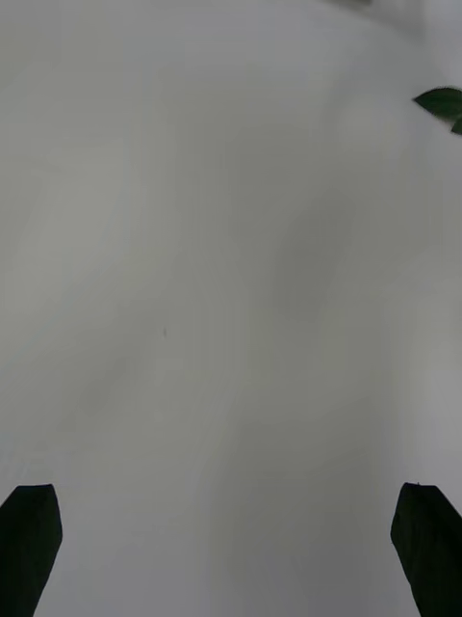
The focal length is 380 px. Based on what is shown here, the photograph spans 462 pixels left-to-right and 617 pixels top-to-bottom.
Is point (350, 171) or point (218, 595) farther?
point (350, 171)

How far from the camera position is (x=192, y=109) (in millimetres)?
389

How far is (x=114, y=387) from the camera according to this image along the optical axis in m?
0.262

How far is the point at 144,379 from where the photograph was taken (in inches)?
10.58

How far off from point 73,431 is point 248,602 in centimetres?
15.2

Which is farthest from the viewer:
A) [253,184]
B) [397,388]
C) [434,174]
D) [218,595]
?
[434,174]

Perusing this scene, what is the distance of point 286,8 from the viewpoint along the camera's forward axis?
50.8 cm

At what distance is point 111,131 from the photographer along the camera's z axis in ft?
1.163

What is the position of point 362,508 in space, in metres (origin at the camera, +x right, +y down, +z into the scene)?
(0.094, 0.141, 0.264)

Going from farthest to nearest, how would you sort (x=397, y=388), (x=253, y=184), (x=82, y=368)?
(x=253, y=184)
(x=397, y=388)
(x=82, y=368)

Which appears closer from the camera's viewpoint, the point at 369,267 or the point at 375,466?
the point at 375,466

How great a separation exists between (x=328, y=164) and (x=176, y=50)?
8.55 inches

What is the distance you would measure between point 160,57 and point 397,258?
334 mm

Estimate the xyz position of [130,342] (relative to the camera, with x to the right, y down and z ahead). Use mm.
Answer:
(-72, 25, 277)

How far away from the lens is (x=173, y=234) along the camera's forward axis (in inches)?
12.70

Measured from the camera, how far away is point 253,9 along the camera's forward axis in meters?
0.490

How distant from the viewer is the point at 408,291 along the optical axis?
0.351m

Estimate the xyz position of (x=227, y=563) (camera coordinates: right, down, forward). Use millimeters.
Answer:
(-1, 159, 234)

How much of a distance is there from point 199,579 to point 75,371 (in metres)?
0.154

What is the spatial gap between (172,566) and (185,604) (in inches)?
0.84

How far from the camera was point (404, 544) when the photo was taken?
0.325 feet

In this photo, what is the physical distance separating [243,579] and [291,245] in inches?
10.11
